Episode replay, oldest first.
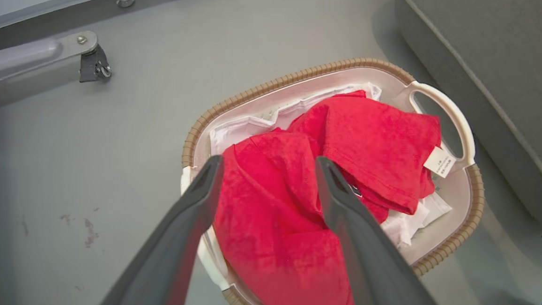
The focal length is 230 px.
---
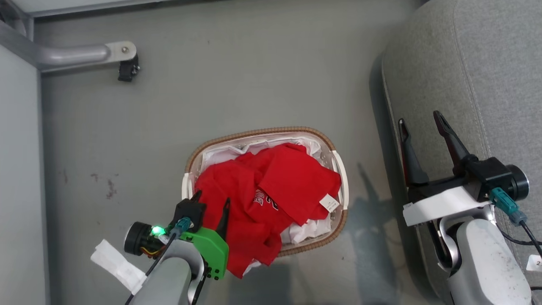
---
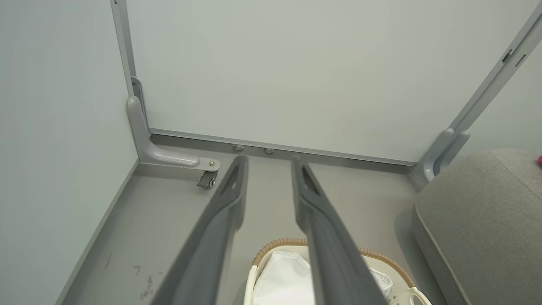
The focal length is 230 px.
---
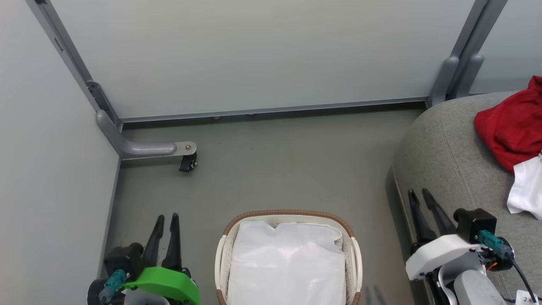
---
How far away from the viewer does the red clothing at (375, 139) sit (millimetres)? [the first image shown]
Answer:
254 mm.
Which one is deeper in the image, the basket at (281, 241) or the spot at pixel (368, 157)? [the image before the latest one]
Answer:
The spot at pixel (368, 157).
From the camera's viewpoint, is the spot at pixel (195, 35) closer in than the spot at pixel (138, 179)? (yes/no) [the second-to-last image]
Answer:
Yes.
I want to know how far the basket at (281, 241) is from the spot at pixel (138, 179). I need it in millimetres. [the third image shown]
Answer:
463 mm.
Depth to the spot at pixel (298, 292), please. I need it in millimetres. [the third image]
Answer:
435 mm.
